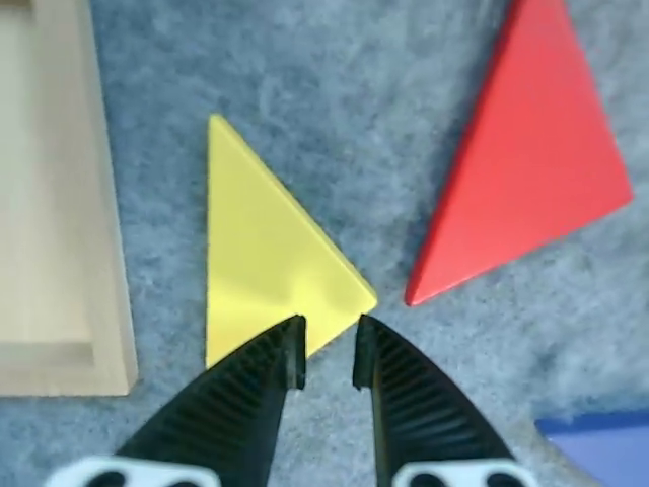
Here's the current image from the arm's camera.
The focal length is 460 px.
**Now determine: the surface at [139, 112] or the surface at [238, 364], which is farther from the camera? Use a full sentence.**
Between the surface at [139, 112] and the surface at [238, 364], the greater distance from the camera belongs to the surface at [139, 112].

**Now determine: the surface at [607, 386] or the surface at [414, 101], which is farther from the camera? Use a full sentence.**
Between the surface at [607, 386] and the surface at [414, 101], the greater distance from the camera belongs to the surface at [607, 386].

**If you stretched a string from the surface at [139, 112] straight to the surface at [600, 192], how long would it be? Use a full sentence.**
Measured point to point, the surface at [139, 112] and the surface at [600, 192] are 129 millimeters apart.

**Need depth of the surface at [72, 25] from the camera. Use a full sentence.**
The surface at [72, 25] sits 114 millimeters from the camera.

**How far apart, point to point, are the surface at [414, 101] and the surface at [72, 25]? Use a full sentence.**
The 3D distance between the surface at [414, 101] and the surface at [72, 25] comes to 90 millimeters.

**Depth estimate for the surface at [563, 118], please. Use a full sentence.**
The distance between the lens and the surface at [563, 118] is 120 millimeters.

